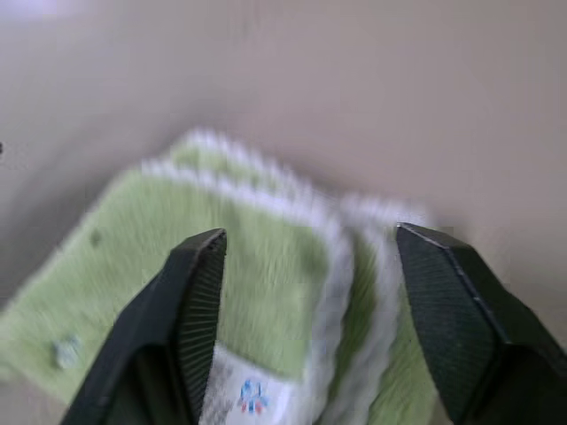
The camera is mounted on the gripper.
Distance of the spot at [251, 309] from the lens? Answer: About 12.9 cm.
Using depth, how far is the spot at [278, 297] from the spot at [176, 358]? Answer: About 7.0 cm.
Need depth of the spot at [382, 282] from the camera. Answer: About 11.9 cm.
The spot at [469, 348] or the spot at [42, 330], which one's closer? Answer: The spot at [469, 348].
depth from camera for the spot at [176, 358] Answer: About 6.0 cm.
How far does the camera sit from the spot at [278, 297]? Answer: About 12.8 cm.
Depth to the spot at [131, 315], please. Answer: About 6.4 cm.
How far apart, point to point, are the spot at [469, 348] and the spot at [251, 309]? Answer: About 8.0 cm.
